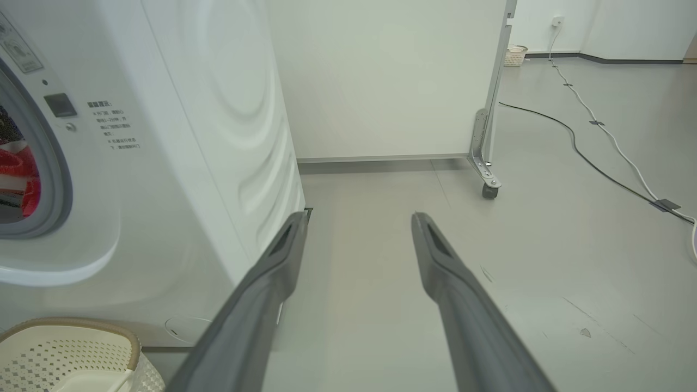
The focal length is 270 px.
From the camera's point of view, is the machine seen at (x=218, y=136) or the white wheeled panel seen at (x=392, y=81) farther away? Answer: the white wheeled panel
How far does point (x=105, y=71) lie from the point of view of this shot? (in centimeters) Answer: 20.6 centimeters
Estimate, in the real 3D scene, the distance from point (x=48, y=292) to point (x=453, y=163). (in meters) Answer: 1.121 meters
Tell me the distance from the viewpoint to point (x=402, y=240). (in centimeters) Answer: 72.7 centimeters
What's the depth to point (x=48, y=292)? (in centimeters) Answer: 38.8 centimeters
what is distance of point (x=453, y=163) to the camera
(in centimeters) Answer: 102.7 centimeters
